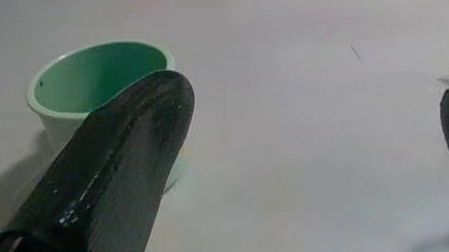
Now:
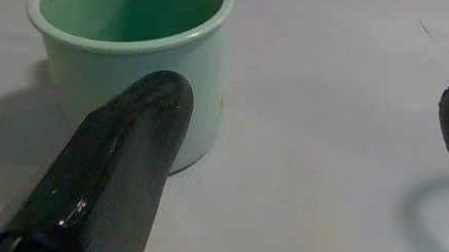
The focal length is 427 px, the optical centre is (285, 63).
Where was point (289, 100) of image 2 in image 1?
[241, 132]
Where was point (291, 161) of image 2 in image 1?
[243, 180]
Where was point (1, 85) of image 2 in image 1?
[12, 159]
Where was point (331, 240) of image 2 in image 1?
[273, 233]
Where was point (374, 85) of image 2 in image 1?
[311, 108]
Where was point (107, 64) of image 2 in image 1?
hidden
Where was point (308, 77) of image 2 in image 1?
[257, 111]
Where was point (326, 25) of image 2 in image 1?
[272, 64]
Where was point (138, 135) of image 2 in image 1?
on the gripper
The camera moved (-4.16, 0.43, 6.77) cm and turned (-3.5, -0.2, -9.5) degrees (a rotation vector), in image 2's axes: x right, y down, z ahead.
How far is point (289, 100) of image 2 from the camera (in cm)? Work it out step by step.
In image 1: (241, 132)
Lens distortion: small
Without the rotation = (241, 132) rotated by (3.5, 0.2, 9.5) degrees = (234, 98)
Parallax in x = 234 - 289 = -55 px
Pixels from centre = 234 - 285 = -51 px
Depth = (focal length * move right - pixels from centre * move ahead) / parallax = (427 * (-4.16) - (-51) * 6.77) / (-55) = (-1776.32 - (-345.27)) / (-55) = -1431.05 / (-55) = 26.0 cm
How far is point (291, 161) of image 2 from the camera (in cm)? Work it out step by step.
In image 1: (243, 180)
Lens distortion: small
Without the rotation = (243, 180) rotated by (3.5, 0.2, 9.5) degrees = (229, 144)
Parallax in x = 229 - 291 = -62 px
Pixels from centre = 229 - 285 = -56 px
Depth = (focal length * move right - pixels from centre * move ahead) / parallax = (427 * (-4.16) - (-56) * 6.77) / (-62) = (-1776.32 - (-379.12)) / (-62) = -1397.2 / (-62) = 22.5 cm
